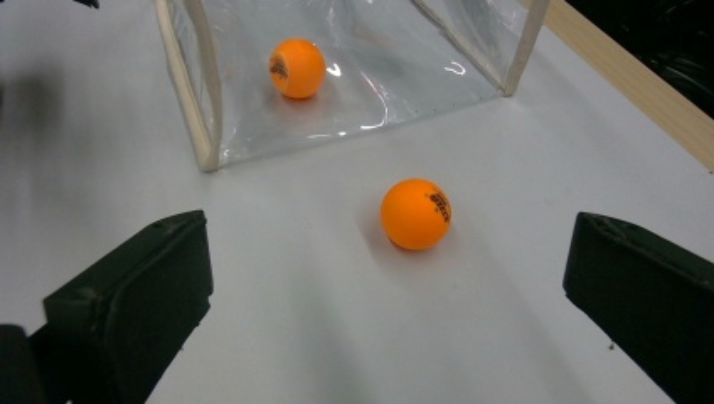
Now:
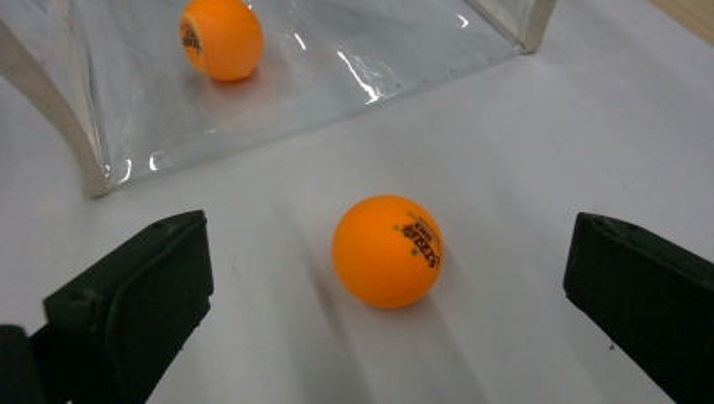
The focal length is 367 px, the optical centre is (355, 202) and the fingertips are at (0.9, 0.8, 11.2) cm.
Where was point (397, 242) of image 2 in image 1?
[426, 203]
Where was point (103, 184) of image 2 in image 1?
[217, 162]
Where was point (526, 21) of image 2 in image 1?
[506, 73]
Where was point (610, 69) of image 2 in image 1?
[563, 112]
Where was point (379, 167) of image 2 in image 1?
[404, 165]
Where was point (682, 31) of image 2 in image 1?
[613, 90]
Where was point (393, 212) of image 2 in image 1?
[423, 187]
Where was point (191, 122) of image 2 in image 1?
[271, 125]
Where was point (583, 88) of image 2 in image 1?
[544, 123]
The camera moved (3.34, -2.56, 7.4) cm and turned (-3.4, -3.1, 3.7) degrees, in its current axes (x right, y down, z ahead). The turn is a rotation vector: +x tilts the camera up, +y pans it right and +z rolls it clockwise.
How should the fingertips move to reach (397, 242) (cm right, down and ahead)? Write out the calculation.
In image 1: (426, 203)
Lens distortion: small
With the camera's turn undone = (426, 203) rotated by (3.4, 3.1, -3.7) degrees = (446, 176)
Disparity in y = 176 - 242 = -66 px
Pixels from centre = 176 - 202 = -26 px
Depth = (focal length * move down - pixels from centre * move ahead) / disparity = (367 * (-2.56) - (-26) * 7.4) / (-66) = (-939.52 - (-192.4)) / (-66) = -747.12 / (-66) = 11.3 cm
Right of the camera = (x - centre x) * depth / focal length = (397 - 355) * 11.3 / 367 = 1.3 cm
Down from the camera = (y - centre y) * depth / focal length = (242 - 202) * 11.3 / 367 = 1.2 cm
Offset = (right, down, depth) - fingertips = (1.3, 1.2, 11.3) - (0.9, 0.8, 11.2) = (0.4, 0.4, 0.1) cm
Between the fingers? yes
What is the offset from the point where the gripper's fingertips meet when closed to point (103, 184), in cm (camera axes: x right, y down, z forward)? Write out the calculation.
In image 1: (217, 162)
Lens distortion: small
With the camera's turn undone = (217, 162) rotated by (3.4, 3.1, -3.7) degrees = (235, 149)
Disparity in x = 235 - 103 = 132 px
Pixels from centre = 235 - 355 = -120 px
Depth = (focal length * move right - pixels from centre * move ahead) / disparity = (367 * 3.34 - (-120) * 7.4) / 132 = (1225.78 - (-888)) / 132 = 2113.78 / 132 = 16.0 cm
Right of the camera = (x - centre x) * depth / focal length = (103 - 355) * 16.0 / 367 = -11.0 cm
Down from the camera = (y - centre y) * depth / focal length = (184 - 202) * 16.0 / 367 = -0.8 cm
Offset = (right, down, depth) - fingertips = (-11.0, -0.8, 16.0) - (0.9, 0.8, 11.2) = (-11.9, -1.6, 4.8) cm
Between the fingers? no
